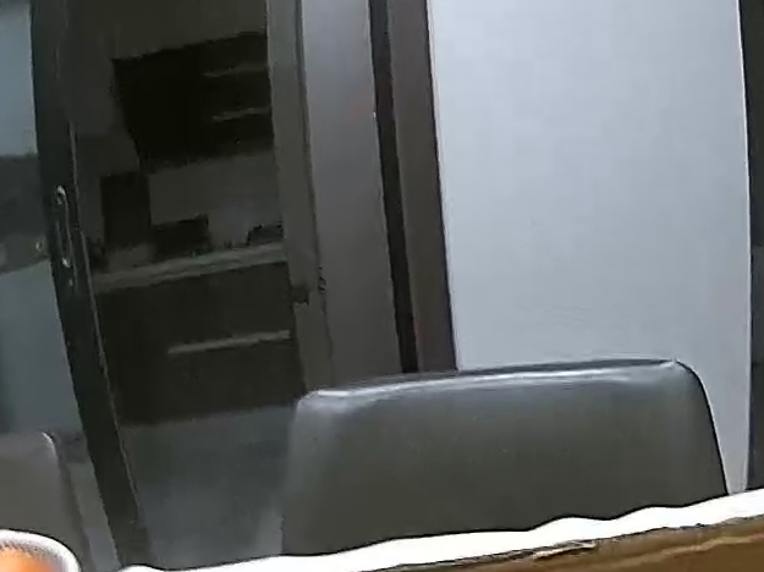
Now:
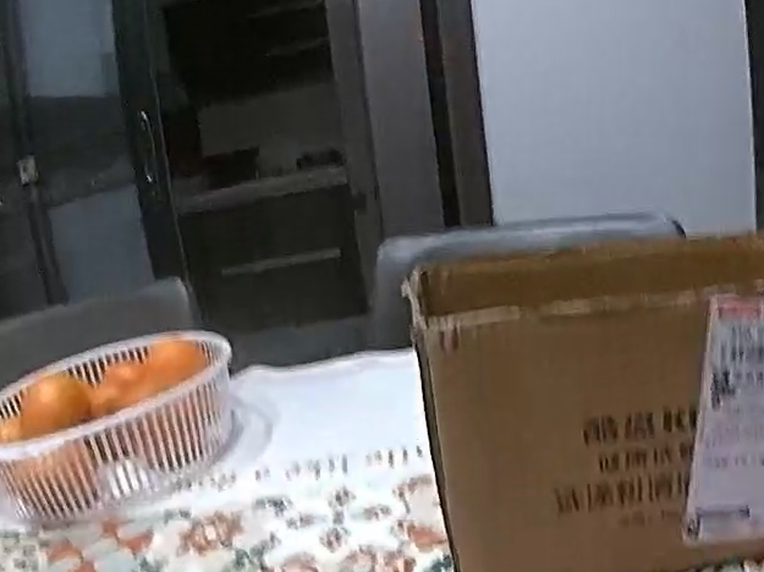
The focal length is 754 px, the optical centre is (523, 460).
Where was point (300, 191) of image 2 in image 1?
[249, 265]
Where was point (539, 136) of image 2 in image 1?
[506, 224]
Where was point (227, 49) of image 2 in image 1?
[178, 110]
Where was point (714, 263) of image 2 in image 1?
out of view
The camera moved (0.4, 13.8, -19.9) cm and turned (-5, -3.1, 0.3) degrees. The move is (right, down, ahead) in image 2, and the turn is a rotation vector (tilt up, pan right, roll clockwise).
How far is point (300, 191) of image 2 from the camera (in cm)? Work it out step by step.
Same point in image 1: (249, 265)
Lens distortion: too large to triangulate
Depth by eye ≈ 320.3 cm
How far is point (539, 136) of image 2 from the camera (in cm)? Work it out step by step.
Same point in image 1: (506, 224)
Lens distortion: too large to triangulate
Depth by eye ≈ 146.2 cm
